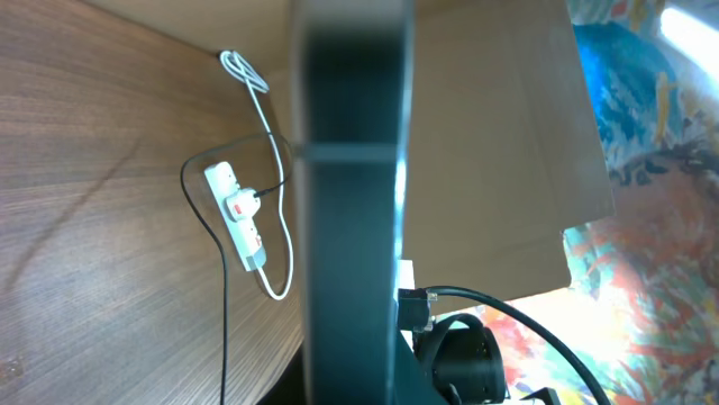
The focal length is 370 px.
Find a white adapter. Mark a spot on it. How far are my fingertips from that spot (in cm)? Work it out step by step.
Where the fingertips would meet: at (356, 332), depth ~ 9.5 cm
White adapter: at (238, 203), depth ~ 62.8 cm
Ahead = object depth - fingertip depth = 62.8 - 9.5 = 53.3 cm
Right of the fingertips ~ -20.8 cm
Down from the fingertips ~ -3.5 cm
Distance = sqrt(ahead**2 + right**2 + down**2) = sqrt(53.3**2 + (-20.8)**2 + (-3.5)**2) = 57.3 cm
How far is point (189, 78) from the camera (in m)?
0.653
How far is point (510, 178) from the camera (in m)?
0.949
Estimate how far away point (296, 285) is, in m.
0.851
